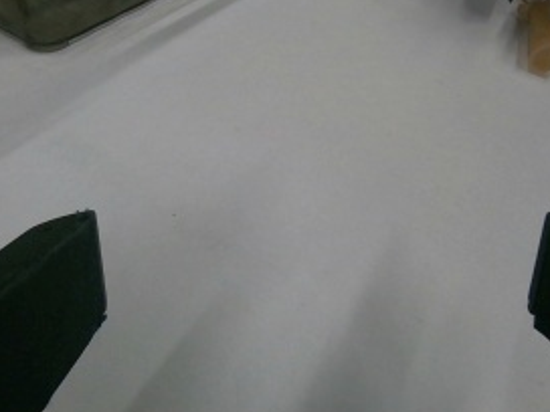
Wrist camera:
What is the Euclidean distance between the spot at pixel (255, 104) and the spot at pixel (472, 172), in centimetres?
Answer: Best guess: 10.3 centimetres.
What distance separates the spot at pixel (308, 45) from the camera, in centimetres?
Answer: Looks like 23.8 centimetres.
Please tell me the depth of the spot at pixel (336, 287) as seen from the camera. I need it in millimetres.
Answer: About 148 millimetres from the camera.
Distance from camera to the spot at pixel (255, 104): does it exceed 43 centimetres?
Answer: no
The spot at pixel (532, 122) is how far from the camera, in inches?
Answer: Somewhere near 9.1 inches.
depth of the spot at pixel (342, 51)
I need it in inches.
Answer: 9.5 inches.
